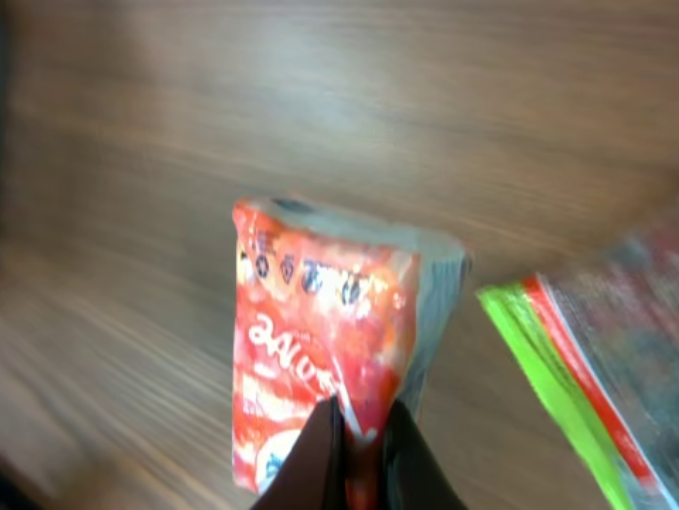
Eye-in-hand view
front-most of the spot at (x=477, y=63), the spot at (x=634, y=33): spot at (x=634, y=33)
front-most of the spot at (x=610, y=23), the spot at (x=139, y=265): spot at (x=610, y=23)
z offset the spot at (x=120, y=424) from the spot at (x=437, y=176) (m): 0.135
